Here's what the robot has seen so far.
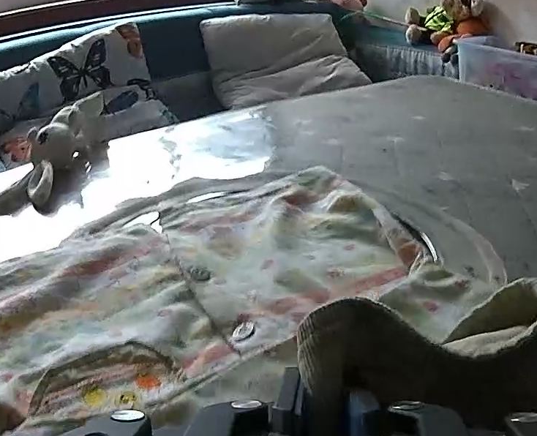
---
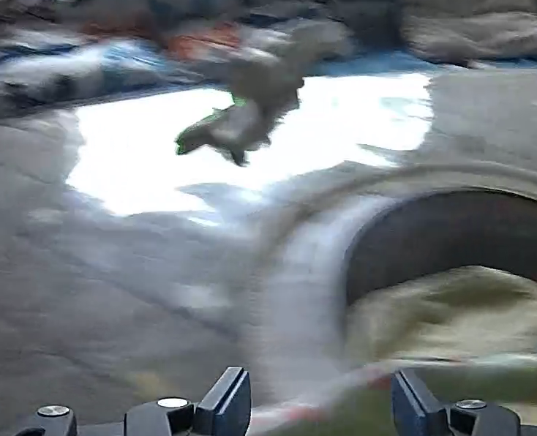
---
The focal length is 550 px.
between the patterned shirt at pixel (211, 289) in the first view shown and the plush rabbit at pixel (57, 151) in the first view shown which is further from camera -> the plush rabbit
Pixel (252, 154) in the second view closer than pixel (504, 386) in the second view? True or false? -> false
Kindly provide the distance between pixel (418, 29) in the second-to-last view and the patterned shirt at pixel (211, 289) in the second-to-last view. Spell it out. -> seventy-eight inches
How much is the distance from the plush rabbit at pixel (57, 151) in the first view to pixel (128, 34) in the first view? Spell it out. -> fifty-five inches
